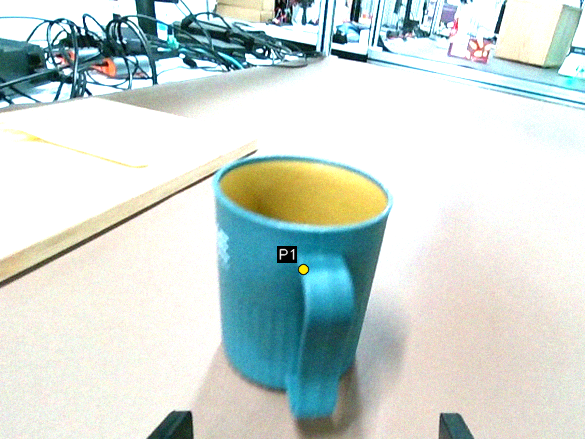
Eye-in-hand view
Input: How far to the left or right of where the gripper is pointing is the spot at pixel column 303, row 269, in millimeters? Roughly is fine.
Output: 4 mm to the left
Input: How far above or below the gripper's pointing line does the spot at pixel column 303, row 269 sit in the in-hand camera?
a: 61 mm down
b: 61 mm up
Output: b
